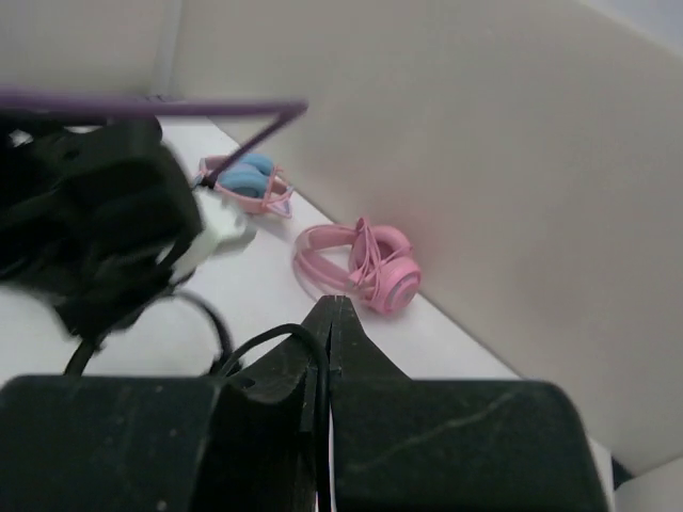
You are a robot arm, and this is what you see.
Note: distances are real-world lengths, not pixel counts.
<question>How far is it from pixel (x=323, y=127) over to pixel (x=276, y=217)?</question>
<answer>18.5 cm or so.</answer>
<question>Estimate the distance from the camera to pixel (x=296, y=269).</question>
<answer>About 70.1 cm from the camera.</answer>
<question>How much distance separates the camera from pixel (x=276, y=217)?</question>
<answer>77.1 cm, roughly.</answer>
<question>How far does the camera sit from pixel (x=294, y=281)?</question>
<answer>67.9 cm.</answer>
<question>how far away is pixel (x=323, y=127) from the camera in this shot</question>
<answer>76.7 cm.</answer>
